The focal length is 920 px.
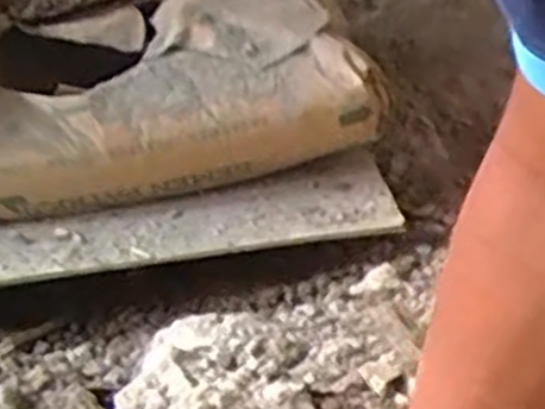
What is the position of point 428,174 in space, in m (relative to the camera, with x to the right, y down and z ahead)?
(0.186, -0.036, 1.115)

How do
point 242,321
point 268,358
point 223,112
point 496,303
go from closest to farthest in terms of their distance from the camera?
point 496,303, point 268,358, point 242,321, point 223,112

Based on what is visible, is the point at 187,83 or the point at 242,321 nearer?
the point at 242,321

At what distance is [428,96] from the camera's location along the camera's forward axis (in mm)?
1279

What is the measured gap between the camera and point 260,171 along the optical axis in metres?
0.971

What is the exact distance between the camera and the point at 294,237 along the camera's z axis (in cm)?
92.5

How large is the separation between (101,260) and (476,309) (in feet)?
1.877

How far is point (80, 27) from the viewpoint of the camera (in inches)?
43.94

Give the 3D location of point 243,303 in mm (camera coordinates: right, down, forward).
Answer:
(-30, 102, 945)

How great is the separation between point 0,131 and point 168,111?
0.559 ft

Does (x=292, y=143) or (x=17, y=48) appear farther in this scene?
(x=17, y=48)

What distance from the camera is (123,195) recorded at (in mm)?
953

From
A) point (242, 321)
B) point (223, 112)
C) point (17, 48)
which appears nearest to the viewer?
point (242, 321)

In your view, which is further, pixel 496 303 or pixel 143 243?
pixel 143 243

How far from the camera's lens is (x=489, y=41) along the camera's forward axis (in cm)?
134.8

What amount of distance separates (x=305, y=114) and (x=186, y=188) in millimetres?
145

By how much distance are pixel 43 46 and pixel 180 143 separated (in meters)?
0.284

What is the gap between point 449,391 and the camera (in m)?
0.402

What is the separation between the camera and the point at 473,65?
1.325m

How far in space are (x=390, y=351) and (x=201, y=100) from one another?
0.334 m

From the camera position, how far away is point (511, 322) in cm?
36.0

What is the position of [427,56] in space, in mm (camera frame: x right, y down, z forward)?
(218, -208, 1318)

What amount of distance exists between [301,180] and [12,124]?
309mm
